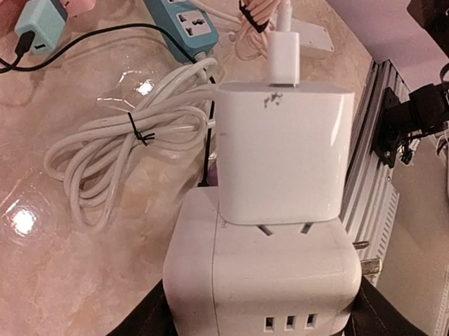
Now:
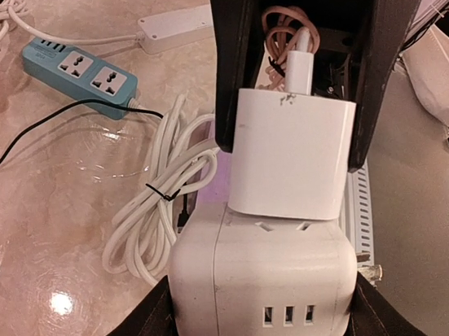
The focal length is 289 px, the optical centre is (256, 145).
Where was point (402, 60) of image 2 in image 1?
[448, 150]
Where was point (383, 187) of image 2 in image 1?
[393, 259]
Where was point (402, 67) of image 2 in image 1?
[445, 156]
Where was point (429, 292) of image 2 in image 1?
out of view
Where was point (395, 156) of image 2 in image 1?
[412, 235]
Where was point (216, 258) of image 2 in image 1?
moved
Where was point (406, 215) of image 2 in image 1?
[400, 291]
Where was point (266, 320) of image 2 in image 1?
moved
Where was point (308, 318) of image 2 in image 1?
on the gripper
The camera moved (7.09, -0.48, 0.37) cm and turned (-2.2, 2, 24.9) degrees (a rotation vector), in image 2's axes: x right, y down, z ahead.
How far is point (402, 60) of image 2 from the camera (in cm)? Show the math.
Same point in image 1: (448, 150)
Lens distortion: too large to triangulate
Depth ≈ 76.6 cm
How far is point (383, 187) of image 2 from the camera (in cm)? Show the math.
Same point in image 1: (393, 259)
Lens distortion: too large to triangulate
Depth ≈ 46.4 cm
